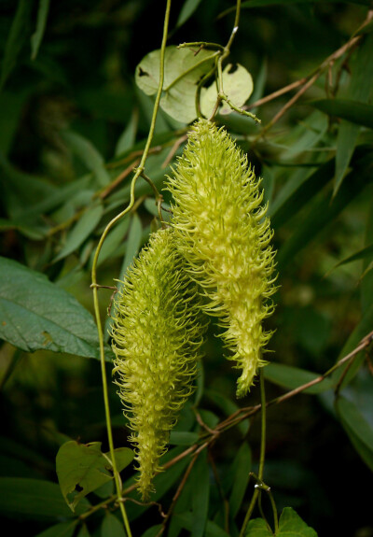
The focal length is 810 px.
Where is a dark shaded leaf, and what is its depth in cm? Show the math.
Position in the image: (86, 469)
Opposite edges: (60, 482), (129, 448)
Apparent size = √((129 - 60)² + (482 - 448)²) = 77 px
Actual size ≈ 2.6 cm
Distance = focal length · actual size / apparent size = 810 · 2.6 / 77 = 27.4 cm
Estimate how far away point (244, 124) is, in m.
0.366
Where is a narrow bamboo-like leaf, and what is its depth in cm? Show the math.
Position in the image: (240, 477)
Opposite edges: (233, 517), (245, 442)
Apparent size = √((245 - 233)² + (517 - 442)²) = 76 px
Actual size ≈ 3.2 cm
Distance = focal length · actual size / apparent size = 810 · 3.2 / 76 = 34.1 cm
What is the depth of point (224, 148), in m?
0.259
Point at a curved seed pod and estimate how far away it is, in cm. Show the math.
Position in the image: (227, 241)
Opposite edges: (200, 120), (251, 385)
Apparent size = √((251 - 200)² + (385 - 120)²) = 270 px
Actual size ≈ 8.4 cm
Distance = focal length · actual size / apparent size = 810 · 8.4 / 270 = 25.2 cm
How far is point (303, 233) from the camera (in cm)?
35.6
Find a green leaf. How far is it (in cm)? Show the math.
Position in the image: (175, 78)
Opposite edges: (169, 114), (182, 49)
Apparent size = √((182 - 169)² + (114 - 49)²) = 66 px
Actual size ≈ 2.6 cm
Distance = focal length · actual size / apparent size = 810 · 2.6 / 66 = 31.9 cm
